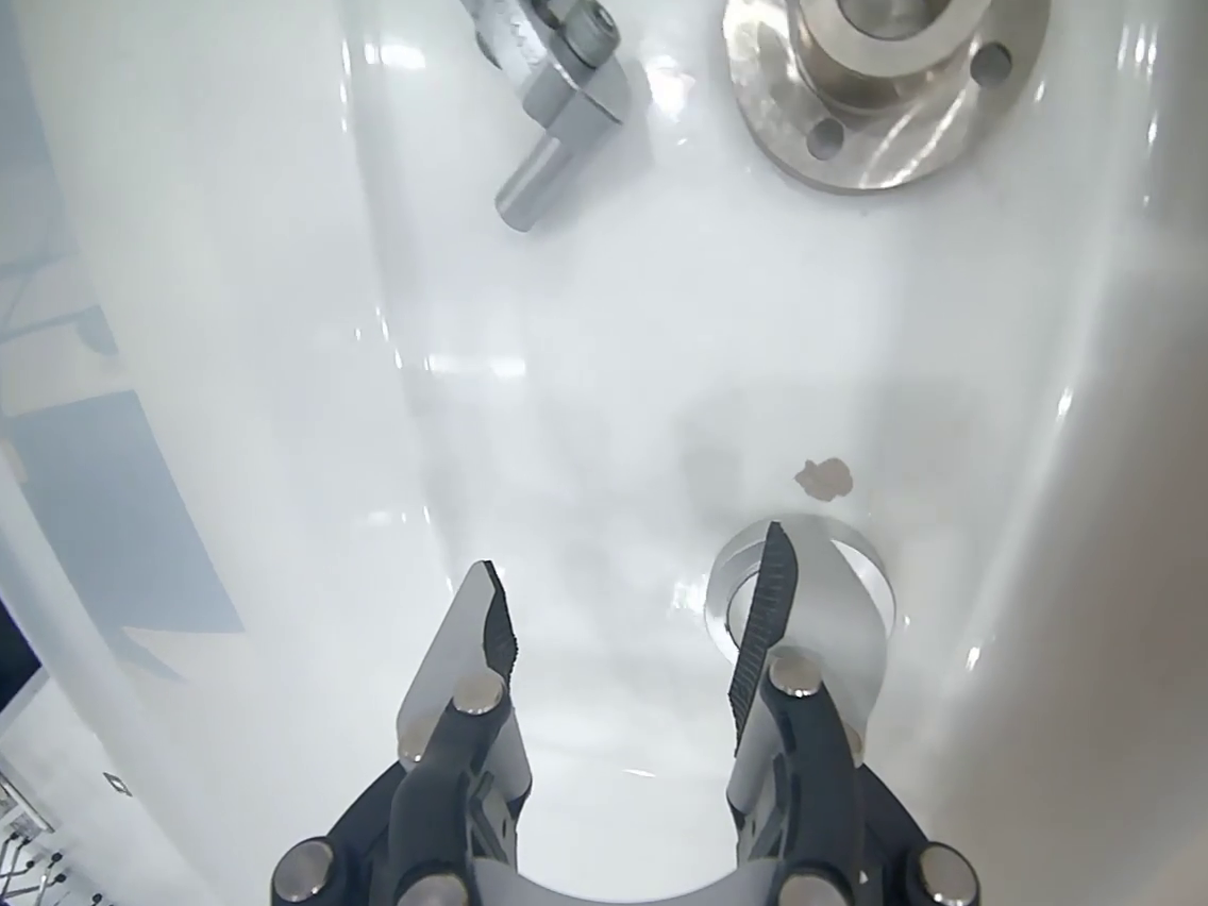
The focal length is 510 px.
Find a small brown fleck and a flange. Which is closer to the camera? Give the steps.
Small brown fleck: pixel (826, 480), depth ≈ 13.7 cm
Flange: pixel (863, 85), depth ≈ 8.5 cm
Compare the depths: 8.5 < 13.7
Closer to the camera: flange
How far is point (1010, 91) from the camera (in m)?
0.087
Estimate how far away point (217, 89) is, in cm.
12.5
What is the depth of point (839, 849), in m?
0.063
